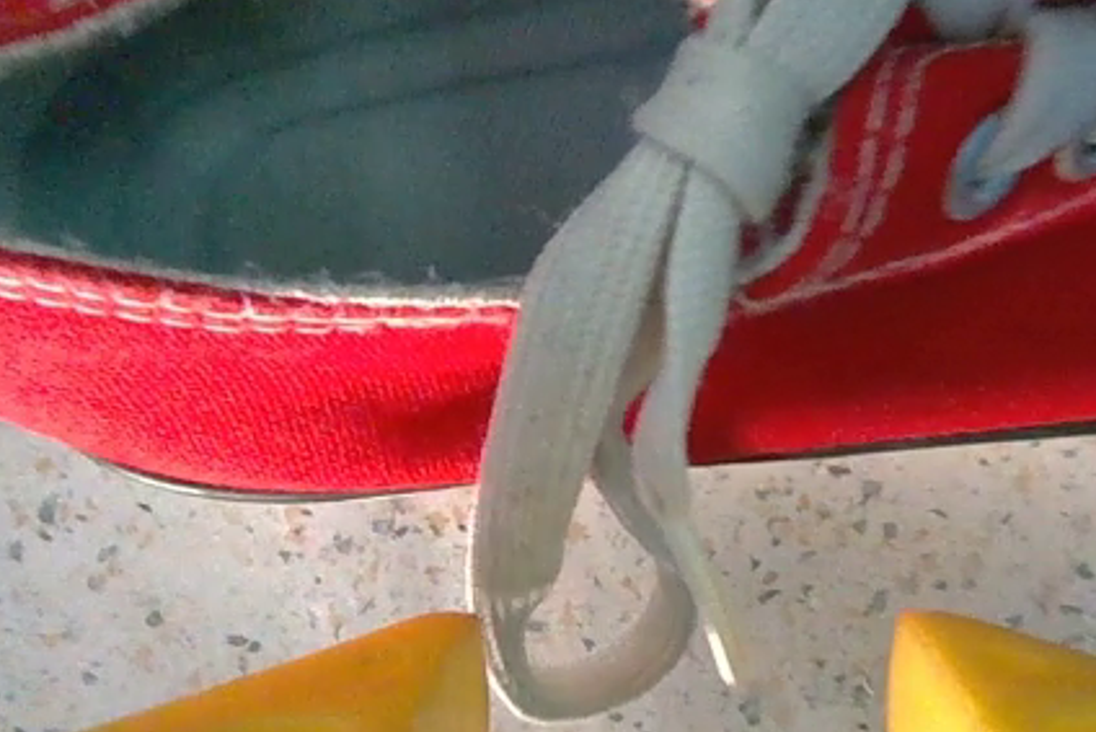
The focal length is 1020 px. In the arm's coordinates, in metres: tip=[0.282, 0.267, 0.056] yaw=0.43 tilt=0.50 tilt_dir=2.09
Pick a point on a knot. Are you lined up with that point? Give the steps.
Knot: at (732, 122)
Spot straight below the gripper: (699, 553)
Error right in the picture ≈ 0.004 m
Error up in the picture ≈ 0.045 m
Picture right, in the arm's axes = (cos(yaw), sin(yaw)) = (cos(0.43), sin(0.43)) = (0.909, 0.417)
Picture up, in the arm's axes = (-sin(yaw), cos(yaw)) = (-0.417, 0.909)
Move = error right × picture right + error up × picture up = 0.004 × (0.909, 0.417) + 0.045 × (-0.417, 0.909) = (-0.015, 0.043) m
Target = tip + move = (0.282, 0.267) + (-0.015, 0.043) = (0.267, 0.310) m
Distance to move = √((-0.015)² + 0.043²) = 0.046 m
Lined up (within 0.02 m)? 0.046 ≥ 0.02, so no
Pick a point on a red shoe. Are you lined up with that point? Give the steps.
Red shoe: at (1081, 303)
Spot straight below the gripper: (699, 553)
Error right in the picture ≈ 0.040 m
Error up in the picture ≈ 0.034 m
Picture right, in the arm's axes = (cos(yaw), sin(yaw)) = (cos(0.43), sin(0.43)) = (0.909, 0.417)
Picture up, in the arm's axes = (-sin(yaw), cos(yaw)) = (-0.417, 0.909)
Move = error right × picture right + error up × picture up = 0.040 × (0.909, 0.417) + 0.034 × (-0.417, 0.909) = (0.022, 0.048) m
Target = tip + move = (0.282, 0.267) + (0.022, 0.048) = (0.304, 0.315) m
Distance to move = √(0.022² + 0.048²) = 0.053 m
Lined up (within 0.02 m)? 0.053 ≥ 0.02, so no
